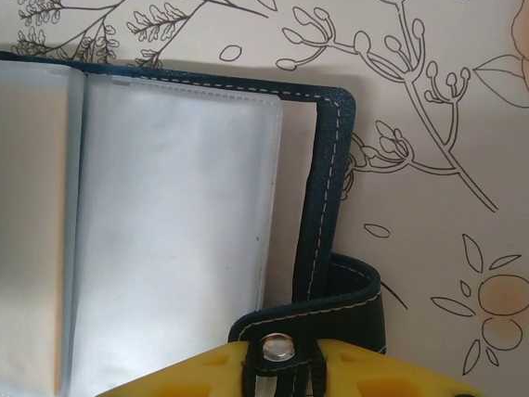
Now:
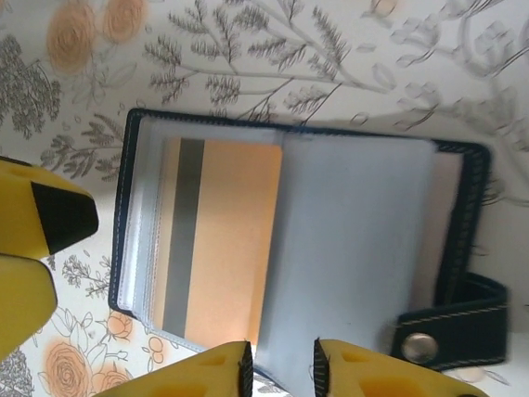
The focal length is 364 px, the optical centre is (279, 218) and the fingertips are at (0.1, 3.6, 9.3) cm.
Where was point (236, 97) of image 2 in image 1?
[58, 13]
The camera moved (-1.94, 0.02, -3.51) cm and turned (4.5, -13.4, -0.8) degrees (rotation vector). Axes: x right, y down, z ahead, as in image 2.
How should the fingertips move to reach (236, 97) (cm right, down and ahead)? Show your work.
In image 1: (58, 13)
Lens distortion: small
Without the rotation = (58, 13) rotated by (-4.5, 13.4, 0.8) degrees = (170, 65)
Parallax in x = 170 - 236 = -66 px
Pixels from centre = 170 - 279 = -109 px
Depth = (focal length * move right - pixels from centre * move ahead) / parallax = (364 * (-1.94) - (-109) * (-3.51)) / (-66) = (-706.16 - 382.59) / (-66) = -1088.75 / (-66) = 16.5 cm
Right of the camera = (x - centre x) * depth / focal length = (236 - 279) * 16.5 / 364 = -1.9 cm
Down from the camera = (y - centre y) * depth / focal length = (97 - 218) * 16.5 / 364 = -5.5 cm
From the fingertips = (right, down, depth) - fingertips = (-1.9, -5.5, 16.5) - (0.1, 3.6, 9.3) = (-2.0, -9.1, 7.2) cm
Between the fingers? no
